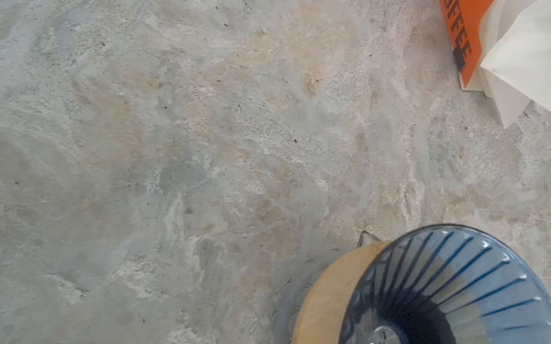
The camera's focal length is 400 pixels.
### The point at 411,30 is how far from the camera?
14.9 inches

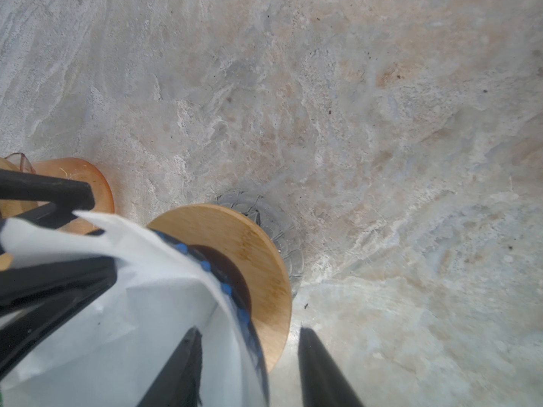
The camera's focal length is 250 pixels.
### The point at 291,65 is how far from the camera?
9.0 inches

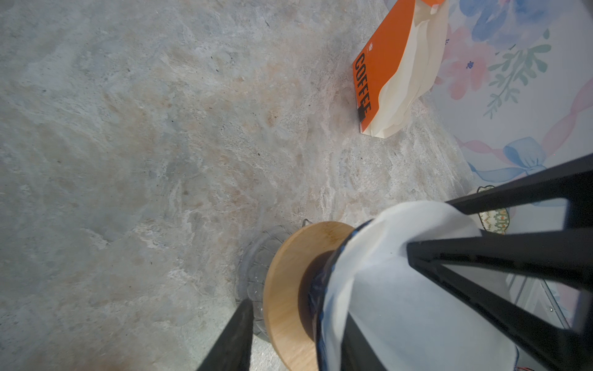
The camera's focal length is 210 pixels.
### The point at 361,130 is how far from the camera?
13.4 inches

